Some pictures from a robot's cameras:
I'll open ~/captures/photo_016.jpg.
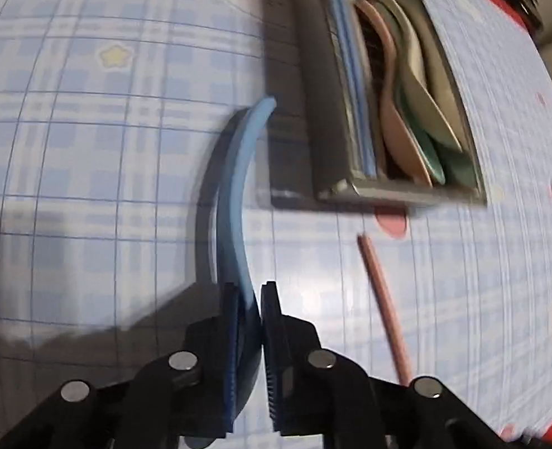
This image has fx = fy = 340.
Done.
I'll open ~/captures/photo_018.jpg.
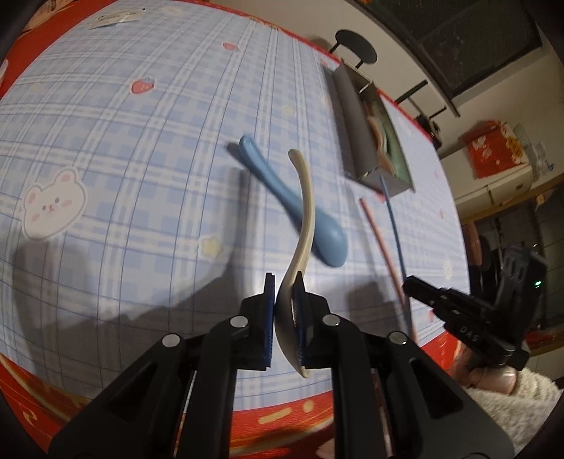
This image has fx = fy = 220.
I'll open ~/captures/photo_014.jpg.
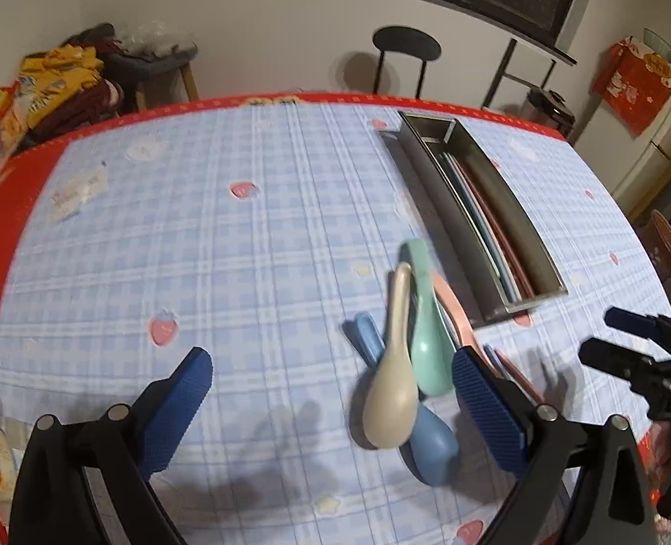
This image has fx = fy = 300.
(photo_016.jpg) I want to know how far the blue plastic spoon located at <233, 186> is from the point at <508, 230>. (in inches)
9.4 inches

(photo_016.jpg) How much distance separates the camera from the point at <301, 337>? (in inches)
3.6 inches

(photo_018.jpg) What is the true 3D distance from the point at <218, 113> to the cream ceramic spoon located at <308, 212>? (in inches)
5.5 inches

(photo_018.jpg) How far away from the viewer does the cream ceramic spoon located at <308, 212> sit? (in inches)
5.4 inches

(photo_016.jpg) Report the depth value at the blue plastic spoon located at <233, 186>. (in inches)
5.2 inches

